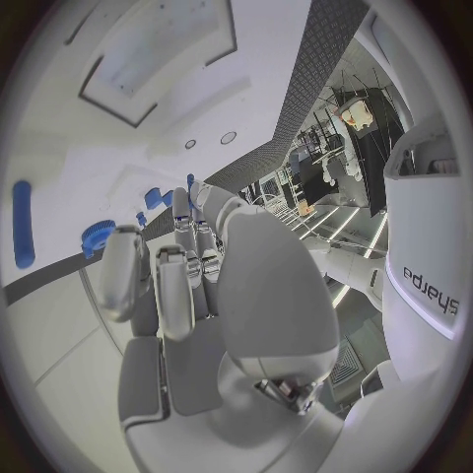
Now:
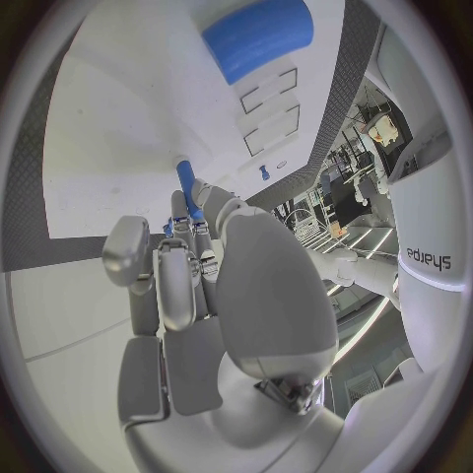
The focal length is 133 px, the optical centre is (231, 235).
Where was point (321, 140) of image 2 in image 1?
[287, 119]
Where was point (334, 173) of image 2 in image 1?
[303, 153]
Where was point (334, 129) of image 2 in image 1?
[303, 110]
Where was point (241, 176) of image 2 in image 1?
[181, 171]
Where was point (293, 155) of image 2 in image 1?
[249, 138]
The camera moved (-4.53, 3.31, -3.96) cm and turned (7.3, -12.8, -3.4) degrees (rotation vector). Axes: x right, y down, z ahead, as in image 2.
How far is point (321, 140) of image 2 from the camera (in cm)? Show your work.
Same point in image 1: (287, 119)
Lens distortion: too large to triangulate
Depth by eye: about 21.5 cm
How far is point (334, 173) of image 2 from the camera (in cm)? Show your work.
Same point in image 1: (303, 153)
Lens distortion: too large to triangulate
Depth by eye: about 152.8 cm
